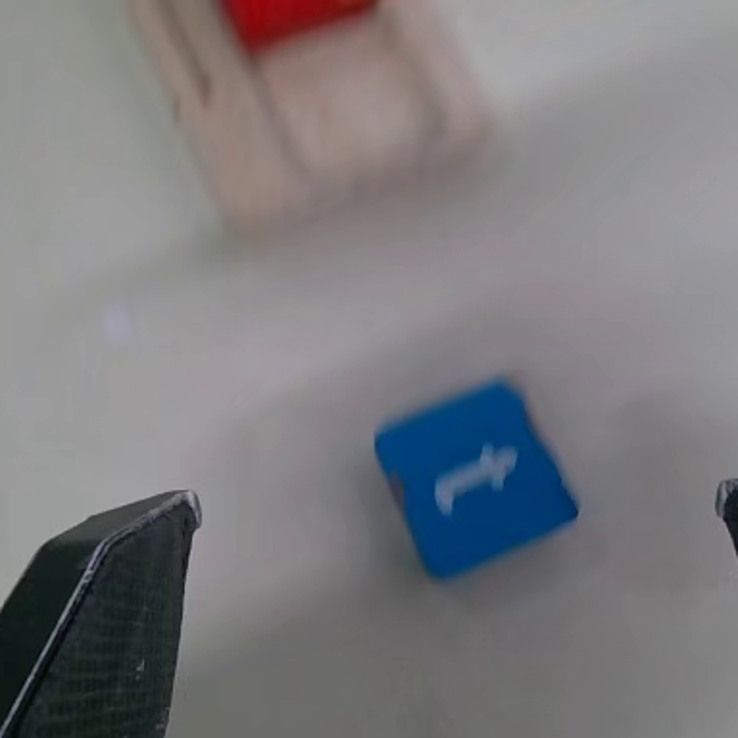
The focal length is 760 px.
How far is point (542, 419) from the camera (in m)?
0.15
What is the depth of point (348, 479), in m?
0.15
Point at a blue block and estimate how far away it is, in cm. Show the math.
Location: (473, 475)
Opposite edges: (441, 403), (507, 550)
Apparent size = √((507 - 441)² + (550 - 403)²) = 161 px
Actual size ≈ 3.1 cm
Distance = focal length · actual size / apparent size = 760 · 3.1 / 161 = 14.6 cm
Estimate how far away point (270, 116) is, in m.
0.16
